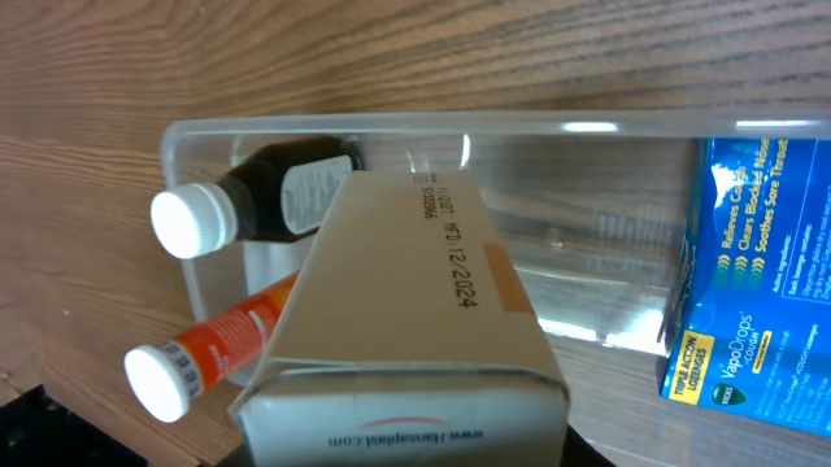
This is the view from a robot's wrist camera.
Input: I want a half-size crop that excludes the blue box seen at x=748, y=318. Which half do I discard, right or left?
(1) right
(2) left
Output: (1)
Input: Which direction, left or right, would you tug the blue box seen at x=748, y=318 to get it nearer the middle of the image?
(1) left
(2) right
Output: (1)
